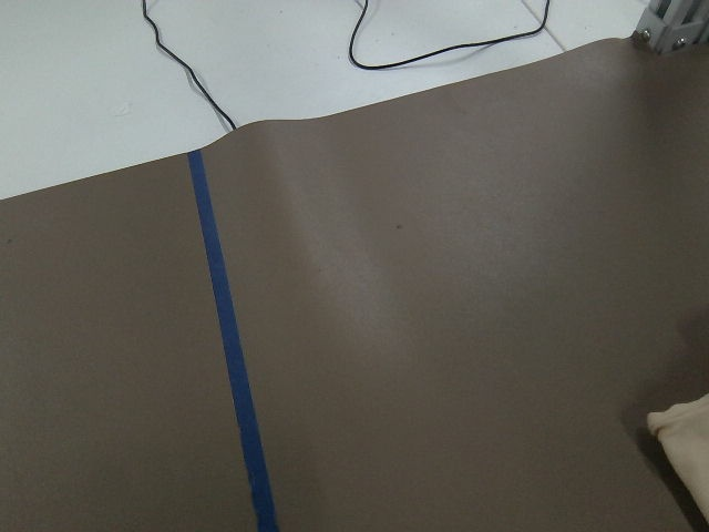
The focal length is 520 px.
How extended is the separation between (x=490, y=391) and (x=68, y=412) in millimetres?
231

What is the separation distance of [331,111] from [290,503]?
41.0 centimetres

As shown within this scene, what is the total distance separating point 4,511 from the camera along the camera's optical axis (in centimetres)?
25.9

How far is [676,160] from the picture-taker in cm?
35.2

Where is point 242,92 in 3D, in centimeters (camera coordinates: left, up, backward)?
(12.6, 19.6, -57.3)

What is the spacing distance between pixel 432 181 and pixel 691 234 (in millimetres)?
165

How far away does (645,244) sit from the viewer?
319 millimetres

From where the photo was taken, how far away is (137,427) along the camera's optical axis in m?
0.278

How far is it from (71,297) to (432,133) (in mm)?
268

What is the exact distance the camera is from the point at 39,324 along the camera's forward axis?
1.029 feet

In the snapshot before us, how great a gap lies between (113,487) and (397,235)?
0.213 metres

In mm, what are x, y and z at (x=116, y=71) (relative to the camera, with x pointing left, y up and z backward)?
(279, 231, -602)

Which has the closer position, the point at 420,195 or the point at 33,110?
the point at 420,195

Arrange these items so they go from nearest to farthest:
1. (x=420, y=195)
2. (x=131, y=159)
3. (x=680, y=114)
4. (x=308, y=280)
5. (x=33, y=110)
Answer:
(x=308, y=280) → (x=420, y=195) → (x=680, y=114) → (x=131, y=159) → (x=33, y=110)

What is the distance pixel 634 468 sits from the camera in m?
0.253

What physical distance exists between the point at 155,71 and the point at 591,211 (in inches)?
19.89

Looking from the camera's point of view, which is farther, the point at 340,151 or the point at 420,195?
the point at 340,151

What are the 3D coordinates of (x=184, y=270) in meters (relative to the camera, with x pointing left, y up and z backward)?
(0.108, -0.001, -0.328)

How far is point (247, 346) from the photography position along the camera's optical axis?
0.979ft

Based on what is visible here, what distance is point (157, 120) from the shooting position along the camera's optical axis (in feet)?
1.825

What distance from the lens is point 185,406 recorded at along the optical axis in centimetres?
28.2

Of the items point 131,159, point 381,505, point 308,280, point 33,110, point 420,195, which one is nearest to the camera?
point 381,505

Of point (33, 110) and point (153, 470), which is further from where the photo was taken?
point (33, 110)
